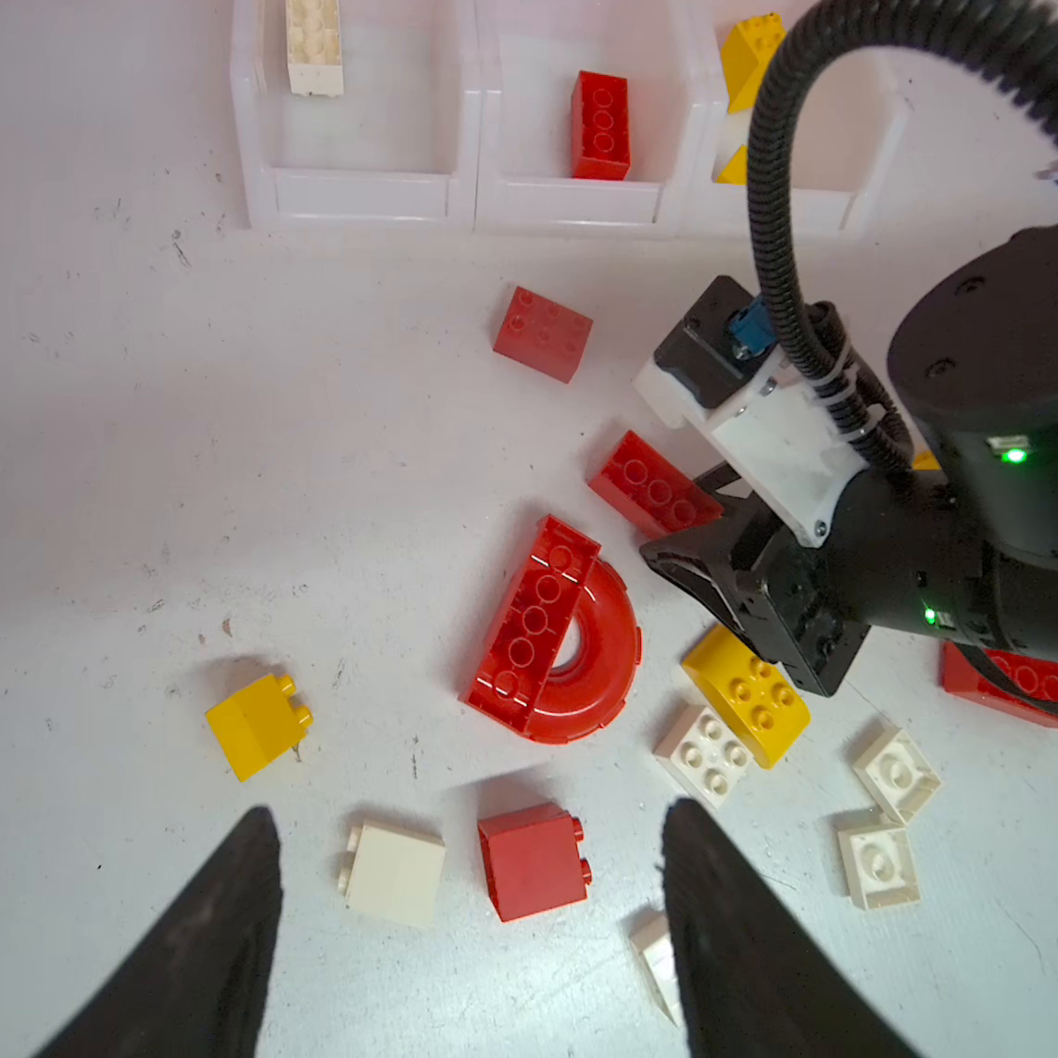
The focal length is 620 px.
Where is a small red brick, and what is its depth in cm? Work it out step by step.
Location: (535, 861)
Edges: (486, 873), (579, 850)
Apparent size = √((579 − 486)² + (873 − 850)²) = 96 px
True size ≈ 4.1 cm
Depth = focal length × true size ÷ apparent size = 620 × 4.1 ÷ 96 = 26.5 cm
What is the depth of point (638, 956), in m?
0.29
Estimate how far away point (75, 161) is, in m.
0.36
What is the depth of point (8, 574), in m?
0.29
